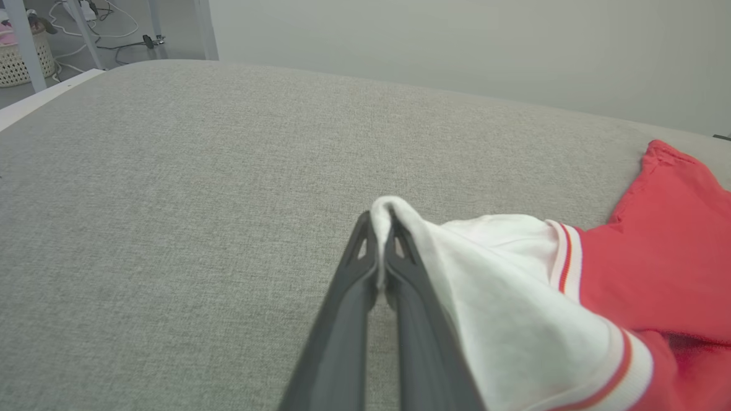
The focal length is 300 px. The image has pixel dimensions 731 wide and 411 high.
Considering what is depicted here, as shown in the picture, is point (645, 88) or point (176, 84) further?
point (645, 88)

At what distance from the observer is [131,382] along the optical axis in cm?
13.4

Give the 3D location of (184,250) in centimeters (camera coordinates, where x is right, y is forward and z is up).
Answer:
(-10.7, 17.8, -2.7)

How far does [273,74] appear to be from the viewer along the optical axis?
37.1 centimetres

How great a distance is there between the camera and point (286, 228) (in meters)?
0.197

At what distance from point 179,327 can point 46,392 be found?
5.8 cm

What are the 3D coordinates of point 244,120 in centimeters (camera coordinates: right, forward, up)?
(-11.1, 27.8, 7.9)

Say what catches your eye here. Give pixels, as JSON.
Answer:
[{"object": "basket", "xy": [10, 62]}]

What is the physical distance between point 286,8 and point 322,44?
89 mm

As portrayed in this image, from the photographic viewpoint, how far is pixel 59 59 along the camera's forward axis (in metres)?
1.082

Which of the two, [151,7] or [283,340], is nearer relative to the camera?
[283,340]

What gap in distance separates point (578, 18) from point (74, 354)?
0.769 m

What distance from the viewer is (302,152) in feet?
0.828

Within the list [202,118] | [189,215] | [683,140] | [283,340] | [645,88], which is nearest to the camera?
[283,340]

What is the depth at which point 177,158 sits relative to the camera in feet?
0.763

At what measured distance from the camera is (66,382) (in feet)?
0.424

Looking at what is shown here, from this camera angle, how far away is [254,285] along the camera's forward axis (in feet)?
0.558

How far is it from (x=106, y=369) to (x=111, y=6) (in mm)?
2279
